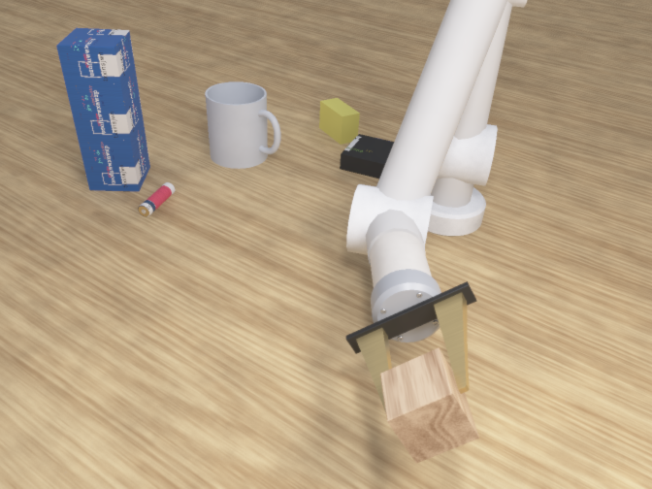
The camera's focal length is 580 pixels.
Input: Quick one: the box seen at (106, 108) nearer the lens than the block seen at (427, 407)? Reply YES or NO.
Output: NO.
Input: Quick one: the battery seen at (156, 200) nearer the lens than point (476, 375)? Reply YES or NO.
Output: NO.
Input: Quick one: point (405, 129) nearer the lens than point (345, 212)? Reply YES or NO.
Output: YES.
